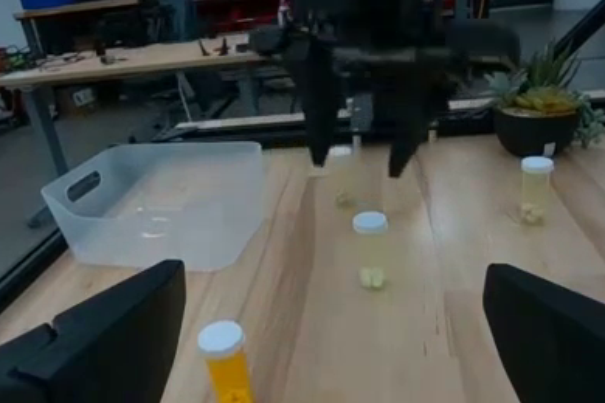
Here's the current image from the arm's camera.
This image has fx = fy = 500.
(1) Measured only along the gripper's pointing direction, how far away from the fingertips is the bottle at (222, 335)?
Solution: about 0.148 meters
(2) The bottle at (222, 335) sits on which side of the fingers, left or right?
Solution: left
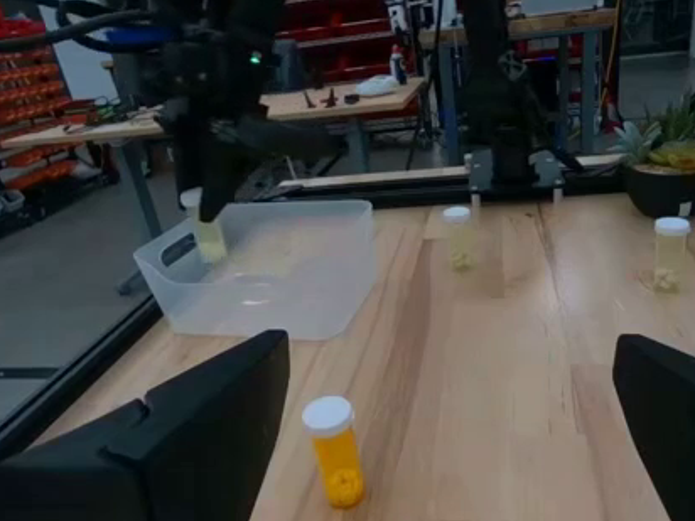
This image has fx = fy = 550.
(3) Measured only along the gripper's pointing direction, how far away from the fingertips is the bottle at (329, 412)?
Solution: about 0.147 meters
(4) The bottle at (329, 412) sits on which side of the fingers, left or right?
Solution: left
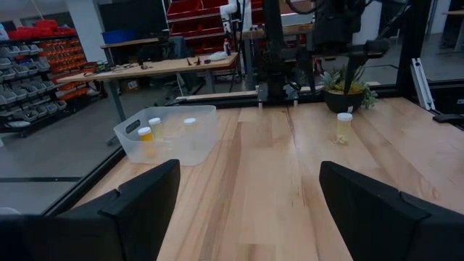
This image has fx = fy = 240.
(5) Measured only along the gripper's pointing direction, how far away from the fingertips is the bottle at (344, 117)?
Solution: about 0.344 meters
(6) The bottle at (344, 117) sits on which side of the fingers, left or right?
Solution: right
